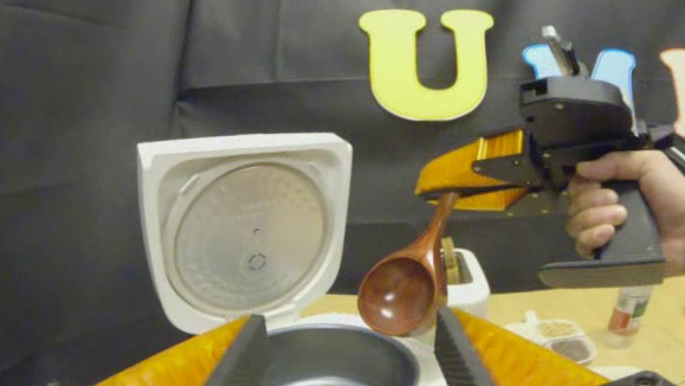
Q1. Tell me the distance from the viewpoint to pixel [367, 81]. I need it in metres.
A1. 0.902m

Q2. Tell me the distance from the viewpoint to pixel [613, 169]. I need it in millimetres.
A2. 190mm

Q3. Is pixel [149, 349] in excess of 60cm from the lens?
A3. yes

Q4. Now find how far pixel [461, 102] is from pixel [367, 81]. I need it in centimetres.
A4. 24.6cm

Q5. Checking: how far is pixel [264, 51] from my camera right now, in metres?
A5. 0.917m

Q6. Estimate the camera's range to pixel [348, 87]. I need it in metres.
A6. 0.908m

